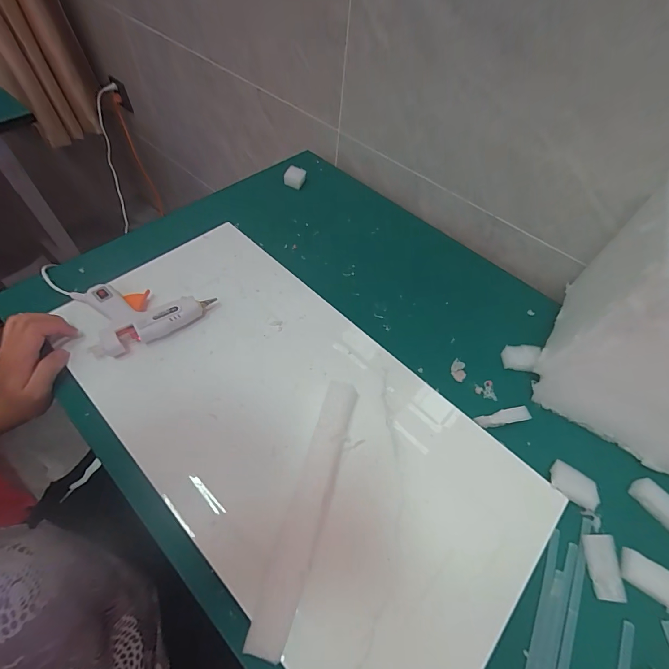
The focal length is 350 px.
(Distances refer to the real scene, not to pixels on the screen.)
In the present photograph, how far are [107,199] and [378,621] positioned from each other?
1.654 meters

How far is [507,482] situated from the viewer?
38.6 cm

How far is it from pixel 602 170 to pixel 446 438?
40.0 cm

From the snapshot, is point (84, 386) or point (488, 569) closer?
point (488, 569)

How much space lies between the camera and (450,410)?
430mm

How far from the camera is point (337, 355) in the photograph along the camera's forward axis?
0.457 metres

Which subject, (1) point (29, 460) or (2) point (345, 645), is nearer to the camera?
(2) point (345, 645)

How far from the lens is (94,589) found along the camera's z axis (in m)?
0.331

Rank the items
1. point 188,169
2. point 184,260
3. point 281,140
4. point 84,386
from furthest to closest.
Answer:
point 188,169 > point 281,140 > point 184,260 > point 84,386

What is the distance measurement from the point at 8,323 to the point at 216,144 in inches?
32.89

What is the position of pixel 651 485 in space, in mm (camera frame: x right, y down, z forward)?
(348, 166, 387)

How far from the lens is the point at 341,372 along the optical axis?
0.445 m

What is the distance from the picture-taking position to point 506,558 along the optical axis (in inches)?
13.61

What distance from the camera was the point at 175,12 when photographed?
0.799 meters

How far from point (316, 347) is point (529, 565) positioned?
32.1cm

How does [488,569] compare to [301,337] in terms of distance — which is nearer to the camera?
[488,569]

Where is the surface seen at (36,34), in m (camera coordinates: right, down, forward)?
(-0.872, -0.879, 1.033)

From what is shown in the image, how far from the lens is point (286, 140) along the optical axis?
82.8 cm

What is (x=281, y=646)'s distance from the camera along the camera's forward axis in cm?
28.8

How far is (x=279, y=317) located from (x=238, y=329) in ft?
0.188

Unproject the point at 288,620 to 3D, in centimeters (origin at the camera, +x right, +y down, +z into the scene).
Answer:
(-3.9, 24.4, 30.1)

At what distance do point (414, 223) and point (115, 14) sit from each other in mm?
1064

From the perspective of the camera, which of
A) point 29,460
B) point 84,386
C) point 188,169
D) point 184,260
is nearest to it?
point 84,386
